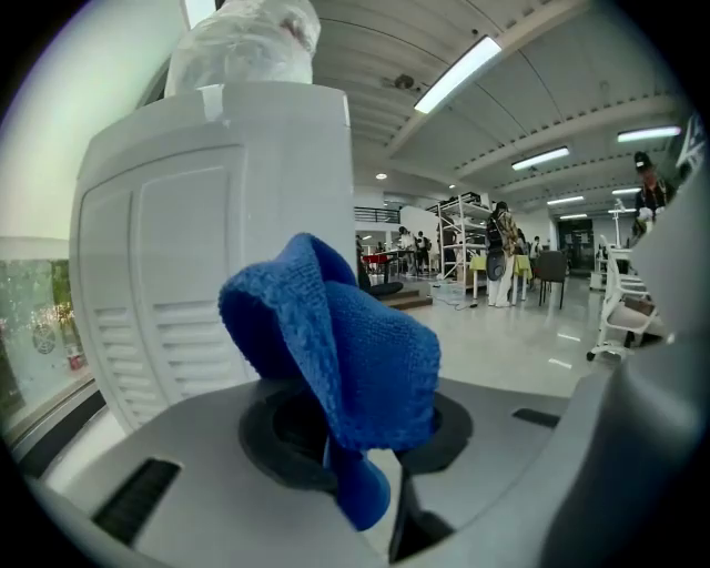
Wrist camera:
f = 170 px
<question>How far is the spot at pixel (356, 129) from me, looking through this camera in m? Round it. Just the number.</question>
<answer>2.0</answer>
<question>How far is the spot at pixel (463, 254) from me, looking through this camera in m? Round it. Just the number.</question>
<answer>2.9</answer>
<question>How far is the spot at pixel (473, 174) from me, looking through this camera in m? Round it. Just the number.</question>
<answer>3.0</answer>
